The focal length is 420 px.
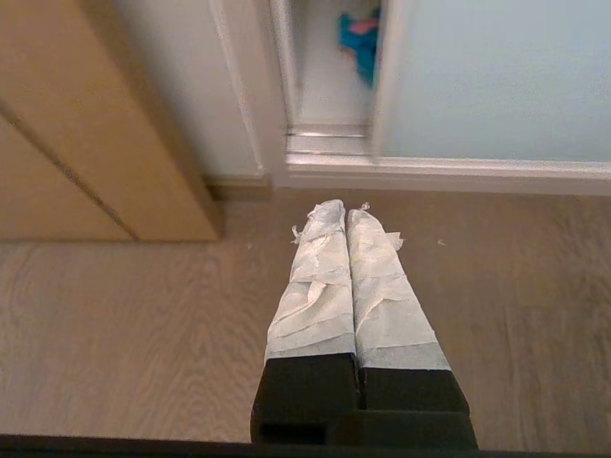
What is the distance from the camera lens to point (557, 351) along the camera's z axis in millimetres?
687

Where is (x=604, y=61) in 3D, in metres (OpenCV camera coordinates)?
(0.393, -0.221, 0.544)

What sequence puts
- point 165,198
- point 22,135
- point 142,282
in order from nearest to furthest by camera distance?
point 22,135 → point 165,198 → point 142,282

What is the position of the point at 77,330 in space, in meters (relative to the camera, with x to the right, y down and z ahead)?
(-0.420, 0.187, 0.751)

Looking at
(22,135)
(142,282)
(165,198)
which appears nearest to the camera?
(22,135)

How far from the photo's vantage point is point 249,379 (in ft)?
2.280

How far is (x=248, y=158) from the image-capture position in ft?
2.445

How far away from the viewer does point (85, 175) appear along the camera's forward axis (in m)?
0.577

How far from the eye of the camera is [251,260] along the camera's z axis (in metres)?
0.789

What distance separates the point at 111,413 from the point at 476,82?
2.554ft

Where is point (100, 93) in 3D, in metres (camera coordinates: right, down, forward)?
(-0.215, -0.141, 0.430)

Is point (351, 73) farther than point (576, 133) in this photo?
Yes

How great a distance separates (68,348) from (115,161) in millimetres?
403

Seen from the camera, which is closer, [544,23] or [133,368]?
[544,23]

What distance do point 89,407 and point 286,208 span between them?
49.8 centimetres

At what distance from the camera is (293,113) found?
0.812 meters

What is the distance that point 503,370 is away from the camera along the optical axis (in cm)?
67.9

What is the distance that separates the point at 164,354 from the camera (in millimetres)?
722

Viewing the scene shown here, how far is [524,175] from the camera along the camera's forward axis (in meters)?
0.773

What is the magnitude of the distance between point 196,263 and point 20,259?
0.366 meters

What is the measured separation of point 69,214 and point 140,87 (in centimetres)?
35.6

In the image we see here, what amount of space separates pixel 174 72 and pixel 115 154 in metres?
0.137

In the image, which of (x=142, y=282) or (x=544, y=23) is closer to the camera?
(x=544, y=23)
